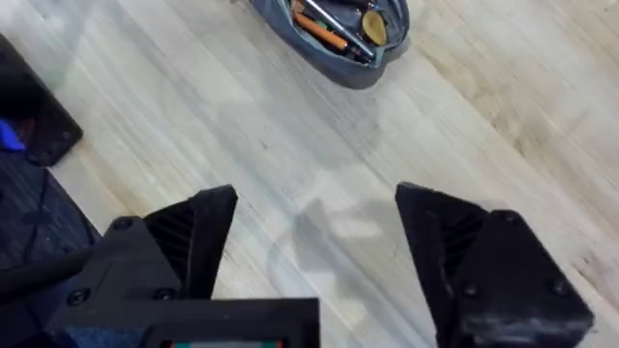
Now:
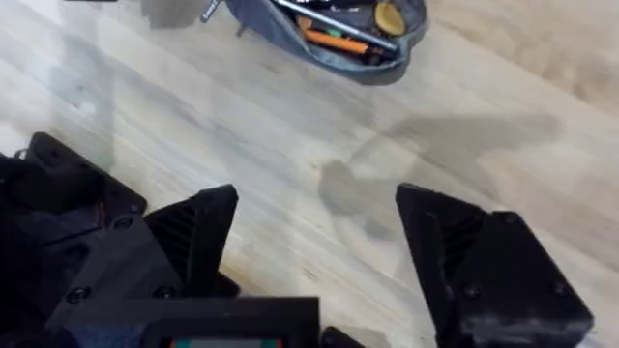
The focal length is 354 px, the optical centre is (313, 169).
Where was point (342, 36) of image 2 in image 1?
[328, 28]
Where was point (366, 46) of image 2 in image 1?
[346, 44]
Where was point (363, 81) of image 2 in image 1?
[334, 79]
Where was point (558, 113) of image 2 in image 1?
[498, 160]
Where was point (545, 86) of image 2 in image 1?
[492, 132]
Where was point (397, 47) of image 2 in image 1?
[373, 55]
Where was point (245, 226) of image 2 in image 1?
[177, 187]
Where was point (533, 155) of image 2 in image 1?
[468, 192]
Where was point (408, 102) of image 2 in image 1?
[370, 112]
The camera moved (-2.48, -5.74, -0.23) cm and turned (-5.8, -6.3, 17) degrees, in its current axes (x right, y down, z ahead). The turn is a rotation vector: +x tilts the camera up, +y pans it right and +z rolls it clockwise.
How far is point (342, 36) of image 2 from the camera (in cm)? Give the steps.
In image 1: (328, 28)
Lens distortion: small
With the camera's turn undone = (328, 28) rotated by (5.8, 6.3, -17) degrees = (319, -20)
Parallax in y = -20 - 36 = -56 px
Pixels from centre = -20 - 169 = -189 px
Depth = (focal length * move down - pixels from centre * move ahead) / parallax = (354 * (-5.74) - (-189) * (-0.23)) / (-56) = (-2031.96 - 43.47) / (-56) = -2075.43 / (-56) = 37.1 cm
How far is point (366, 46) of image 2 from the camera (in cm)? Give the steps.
In image 1: (346, 44)
Lens distortion: small
With the camera's turn undone = (346, 44) rotated by (5.8, 6.3, -17) degrees = (342, -10)
Parallax in y = -10 - 46 = -56 px
Pixels from centre = -10 - 169 = -179 px
Depth = (focal length * move down - pixels from centre * move ahead) / parallax = (354 * (-5.74) - (-179) * (-0.23)) / (-56) = (-2031.96 - 41.17) / (-56) = -2073.13 / (-56) = 37.0 cm
